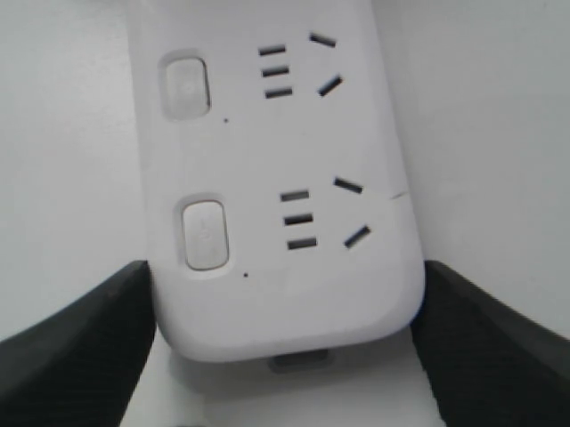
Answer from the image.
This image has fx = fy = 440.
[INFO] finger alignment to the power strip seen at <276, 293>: 0.3 cm left, then 1.2 cm up
